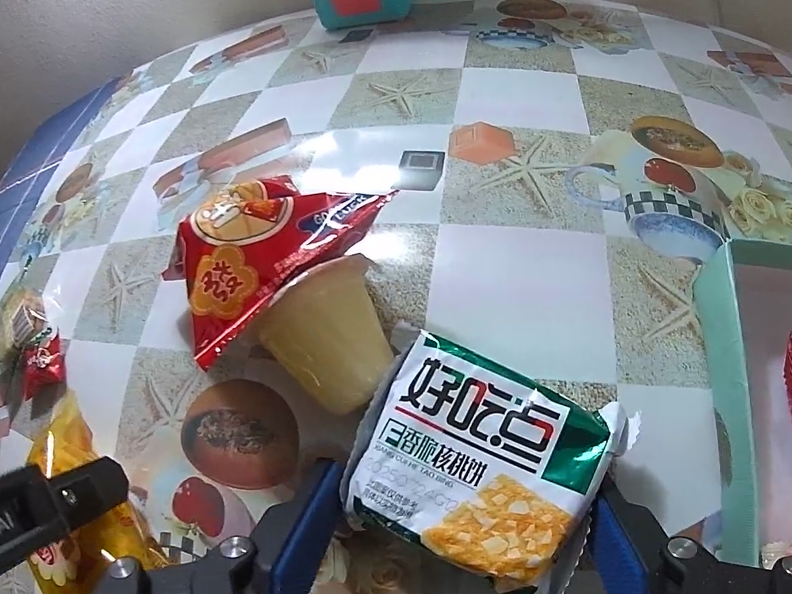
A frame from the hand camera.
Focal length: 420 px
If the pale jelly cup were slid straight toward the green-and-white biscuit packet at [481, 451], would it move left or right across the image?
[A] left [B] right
B
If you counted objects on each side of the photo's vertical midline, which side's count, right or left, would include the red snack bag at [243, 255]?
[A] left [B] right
A
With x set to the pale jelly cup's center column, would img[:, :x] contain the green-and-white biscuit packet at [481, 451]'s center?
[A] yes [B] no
B
